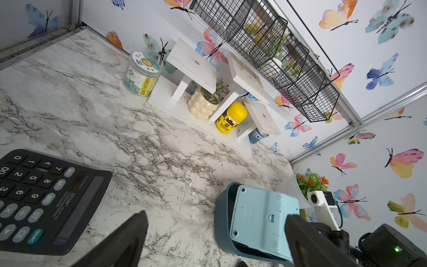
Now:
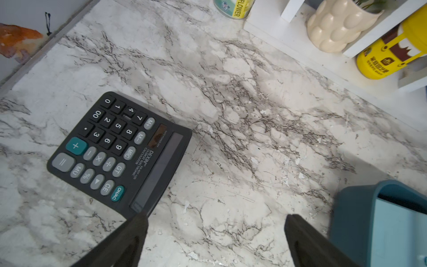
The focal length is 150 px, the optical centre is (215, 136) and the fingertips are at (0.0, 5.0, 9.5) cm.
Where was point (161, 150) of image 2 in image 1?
[83, 192]
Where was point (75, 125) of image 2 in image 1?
out of view
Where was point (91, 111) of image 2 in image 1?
out of view
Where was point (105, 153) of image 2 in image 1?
[17, 204]
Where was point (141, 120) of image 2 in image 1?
[60, 170]
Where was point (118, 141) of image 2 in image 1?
[34, 190]
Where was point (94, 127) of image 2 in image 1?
[0, 182]
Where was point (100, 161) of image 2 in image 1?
[10, 212]
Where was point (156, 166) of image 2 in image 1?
[79, 204]
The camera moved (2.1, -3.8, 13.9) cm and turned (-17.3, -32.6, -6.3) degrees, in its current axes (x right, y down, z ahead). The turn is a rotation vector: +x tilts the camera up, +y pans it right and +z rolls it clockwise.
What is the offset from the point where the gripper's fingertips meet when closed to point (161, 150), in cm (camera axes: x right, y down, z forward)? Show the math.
Match in image 1: (83, 192)
Lens distortion: small
Without the rotation = (83, 192) rotated by (17.3, 32.6, 6.3) degrees = (193, 130)
Disparity in x = 193 - 161 = 32 px
Pixels from centre = 193 - 215 = -22 px
Depth = (focal length * move right - pixels from centre * move ahead) / disparity = (150 * 2.1 - (-22) * 13.9) / 32 = (315 - (-305.8)) / 32 = 620.8 / 32 = 19.4 cm
Right of the camera = (x - centre x) * depth / focal length = (161 - 215) * 19.4 / 150 = -7.0 cm
Down from the camera = (y - centre y) * depth / focal length = (150 - 136) * 19.4 / 150 = 1.8 cm
Offset = (right, down, depth) - fingertips = (-7.0, 1.8, 19.4) - (0.0, 5.0, 9.5) = (-7.0, -3.2, 9.9) cm
If I closed now, would that point be between the fingertips? no
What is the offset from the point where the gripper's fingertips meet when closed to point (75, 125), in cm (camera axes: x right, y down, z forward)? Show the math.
Match in image 1: out of view, so can't triangulate
Depth by eye ≈ 20.8 cm
Right of the camera ≈ -19.5 cm
Down from the camera ≈ -1.4 cm
Offset = (right, down, depth) - fingertips = (-19.5, -1.4, 20.8) - (0.0, 5.0, 9.5) = (-19.5, -6.4, 11.3) cm
If I closed now, would that point be between the fingertips? no
